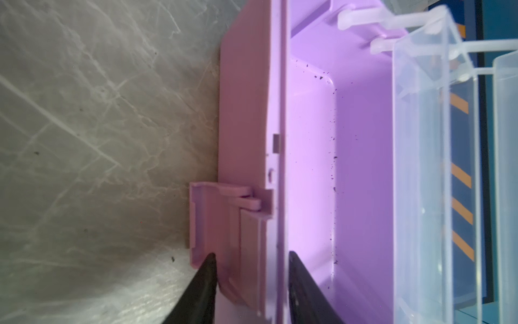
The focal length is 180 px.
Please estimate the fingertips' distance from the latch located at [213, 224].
Around 2.7cm to the latch located at [213, 224].
